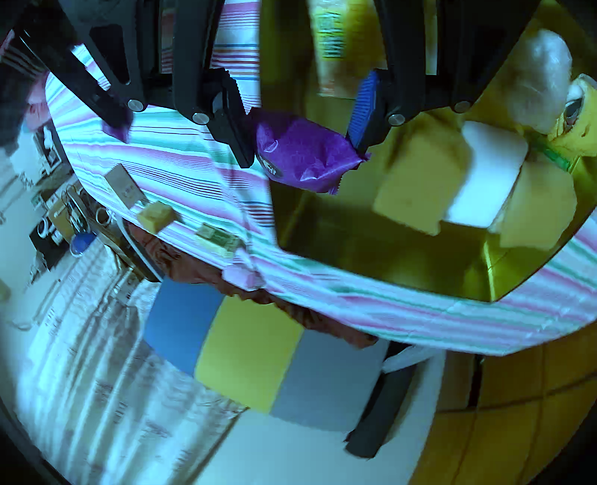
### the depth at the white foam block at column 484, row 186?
13.9 centimeters

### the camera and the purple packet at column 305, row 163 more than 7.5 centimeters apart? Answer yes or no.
yes

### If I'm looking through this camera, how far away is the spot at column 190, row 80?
5.4 centimeters

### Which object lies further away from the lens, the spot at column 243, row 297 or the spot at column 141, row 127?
the spot at column 243, row 297

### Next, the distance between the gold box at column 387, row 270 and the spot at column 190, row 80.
23.7 centimeters

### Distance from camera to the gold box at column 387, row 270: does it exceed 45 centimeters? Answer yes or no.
no

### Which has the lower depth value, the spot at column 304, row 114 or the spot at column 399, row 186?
the spot at column 399, row 186

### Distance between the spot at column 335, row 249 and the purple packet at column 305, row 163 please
15.8 centimeters

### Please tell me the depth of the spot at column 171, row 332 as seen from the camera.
89.3 centimeters

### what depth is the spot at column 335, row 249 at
24.5 centimeters

